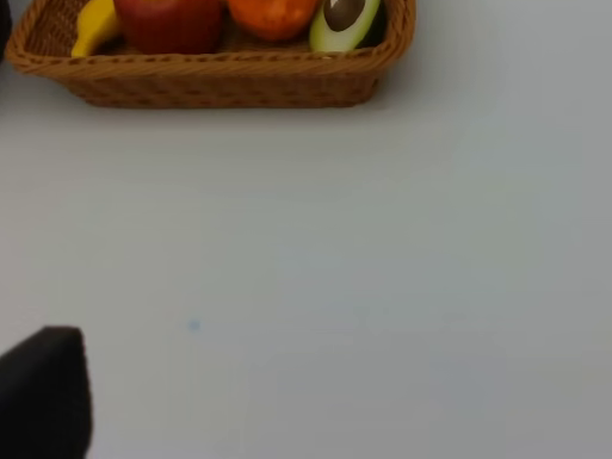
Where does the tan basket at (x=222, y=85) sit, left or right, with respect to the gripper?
left

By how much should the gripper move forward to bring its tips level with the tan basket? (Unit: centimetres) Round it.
41

